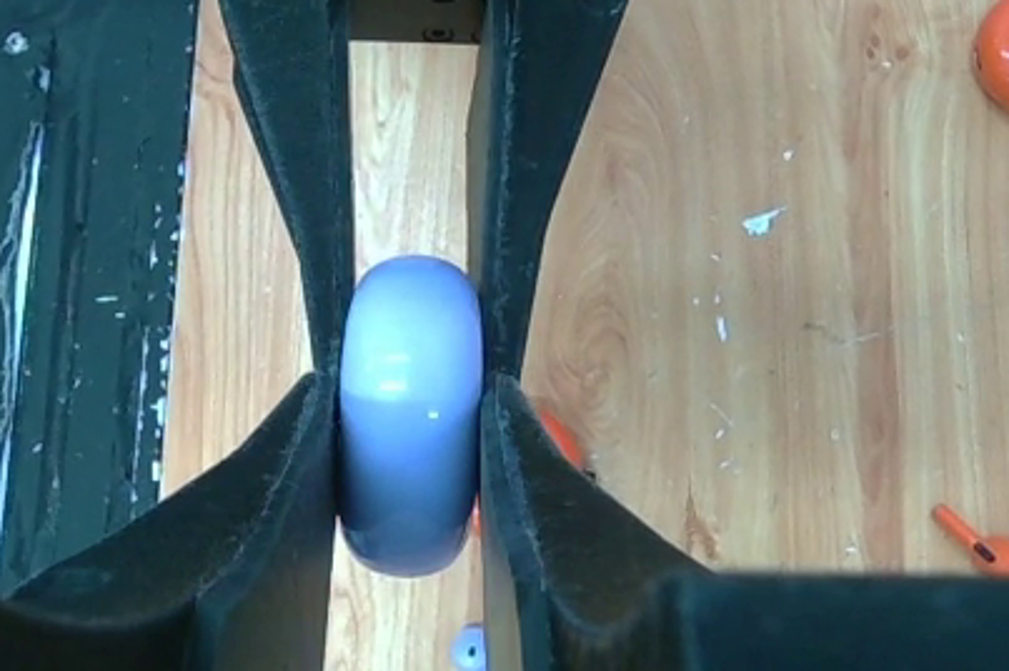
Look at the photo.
How much distance lies between the lilac earbud at (414, 331) and the orange earbud at (997, 554), point to point (inches)? Tell me briefly.
distance from the lilac earbud at (414, 331) to the orange earbud at (997, 554) is roughly 11.0 inches
What's the z-distance of the orange earbud at (997, 554) from the camera (inches)? Tell me briefly.
From where the picture was taken, the orange earbud at (997, 554) is about 12.7 inches away.
Length of the lilac earbud at (414, 331) (longest side) (inches)? Tell me briefly.
Measured end to end, the lilac earbud at (414, 331) is approximately 1.8 inches.
Width across the lilac earbud at (414, 331), please. (in inches) Tell me briefly.
The span of the lilac earbud at (414, 331) from edge to edge is 0.7 inches.
